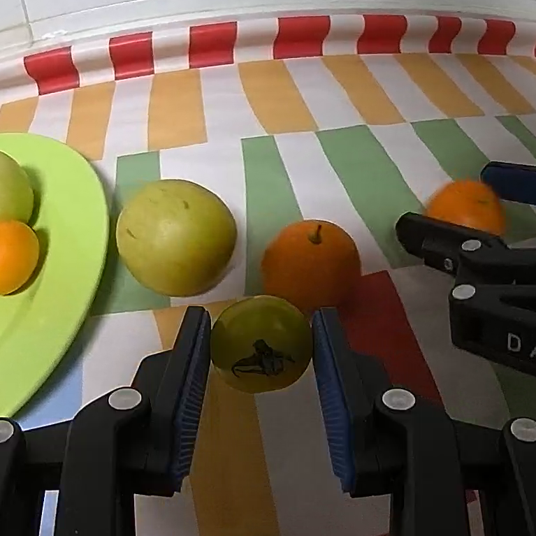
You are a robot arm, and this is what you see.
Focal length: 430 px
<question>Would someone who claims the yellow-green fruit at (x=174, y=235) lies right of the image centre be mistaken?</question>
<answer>yes</answer>
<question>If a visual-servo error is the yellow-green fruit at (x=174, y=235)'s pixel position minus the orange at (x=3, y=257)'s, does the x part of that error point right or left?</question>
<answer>right</answer>
